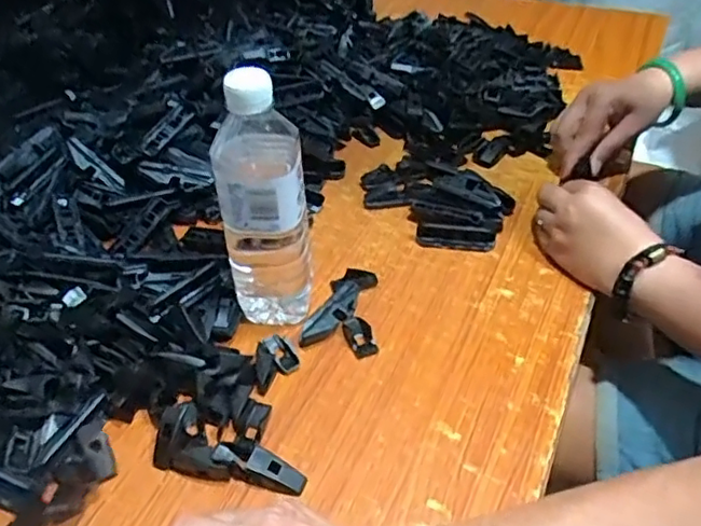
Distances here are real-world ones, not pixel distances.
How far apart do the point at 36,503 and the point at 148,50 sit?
62.6cm

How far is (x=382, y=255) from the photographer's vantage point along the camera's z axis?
24.39 inches

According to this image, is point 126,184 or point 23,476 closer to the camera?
point 23,476

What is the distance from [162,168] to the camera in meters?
0.65

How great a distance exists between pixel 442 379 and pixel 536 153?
0.35 m

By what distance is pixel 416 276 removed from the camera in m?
0.60

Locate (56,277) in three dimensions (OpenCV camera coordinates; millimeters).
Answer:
(-258, 13, 569)

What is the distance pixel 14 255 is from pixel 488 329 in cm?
43.1

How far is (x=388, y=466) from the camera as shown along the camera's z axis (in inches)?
17.72

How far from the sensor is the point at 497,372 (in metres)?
0.51

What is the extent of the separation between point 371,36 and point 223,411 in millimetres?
650

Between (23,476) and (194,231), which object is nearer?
(23,476)

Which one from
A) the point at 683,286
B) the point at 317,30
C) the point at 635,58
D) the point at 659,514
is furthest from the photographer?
the point at 635,58

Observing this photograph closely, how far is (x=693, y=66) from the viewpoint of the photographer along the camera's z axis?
2.256 feet

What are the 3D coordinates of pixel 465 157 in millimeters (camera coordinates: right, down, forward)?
(132, -121, 747)

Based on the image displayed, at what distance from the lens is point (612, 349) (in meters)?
0.63

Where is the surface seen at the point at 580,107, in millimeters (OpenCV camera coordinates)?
(241, -163, 678)

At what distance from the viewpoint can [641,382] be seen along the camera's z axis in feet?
1.97

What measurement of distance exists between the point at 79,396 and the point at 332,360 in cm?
19.1

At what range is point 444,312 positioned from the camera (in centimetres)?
55.9

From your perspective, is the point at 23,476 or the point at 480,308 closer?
the point at 23,476

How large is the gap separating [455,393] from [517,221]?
0.728 feet

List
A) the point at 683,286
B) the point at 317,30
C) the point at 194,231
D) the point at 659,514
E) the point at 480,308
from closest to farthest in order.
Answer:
1. the point at 659,514
2. the point at 683,286
3. the point at 480,308
4. the point at 194,231
5. the point at 317,30
